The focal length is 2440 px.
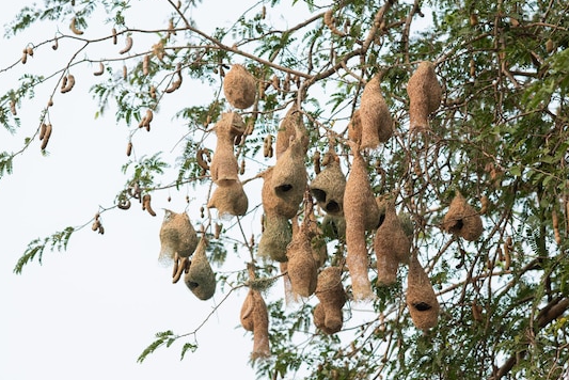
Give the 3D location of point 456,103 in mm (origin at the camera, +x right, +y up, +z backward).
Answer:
(717, 363, -10162)

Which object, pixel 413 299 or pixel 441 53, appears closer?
pixel 413 299

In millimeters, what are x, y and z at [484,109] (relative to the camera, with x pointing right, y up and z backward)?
(849, 343, -10357)

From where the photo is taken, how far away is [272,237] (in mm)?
7911

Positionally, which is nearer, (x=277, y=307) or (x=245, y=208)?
(x=245, y=208)

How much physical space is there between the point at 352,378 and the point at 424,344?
1.29 ft

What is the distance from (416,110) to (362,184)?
0.59 m

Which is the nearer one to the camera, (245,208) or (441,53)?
(245,208)

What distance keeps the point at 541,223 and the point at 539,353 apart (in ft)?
2.53

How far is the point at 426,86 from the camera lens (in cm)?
771

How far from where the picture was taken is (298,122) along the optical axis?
7.64 m

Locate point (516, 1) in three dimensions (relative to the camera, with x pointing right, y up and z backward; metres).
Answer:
(0.90, 0.73, -9.47)

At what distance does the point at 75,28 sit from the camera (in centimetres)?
1014

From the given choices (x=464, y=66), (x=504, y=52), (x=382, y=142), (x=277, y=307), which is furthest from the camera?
(x=277, y=307)

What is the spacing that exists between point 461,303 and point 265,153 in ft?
4.08

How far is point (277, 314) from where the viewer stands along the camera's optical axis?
13.0m

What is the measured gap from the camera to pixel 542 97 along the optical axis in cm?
709

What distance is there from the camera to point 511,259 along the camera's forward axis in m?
10.5

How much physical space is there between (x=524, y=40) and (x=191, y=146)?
6.30 ft

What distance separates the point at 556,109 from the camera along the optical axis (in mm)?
9576

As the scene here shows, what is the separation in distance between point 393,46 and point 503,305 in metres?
1.26

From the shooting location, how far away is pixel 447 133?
10.2 m

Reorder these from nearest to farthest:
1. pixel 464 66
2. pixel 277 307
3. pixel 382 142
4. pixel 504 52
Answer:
pixel 382 142 < pixel 504 52 < pixel 464 66 < pixel 277 307
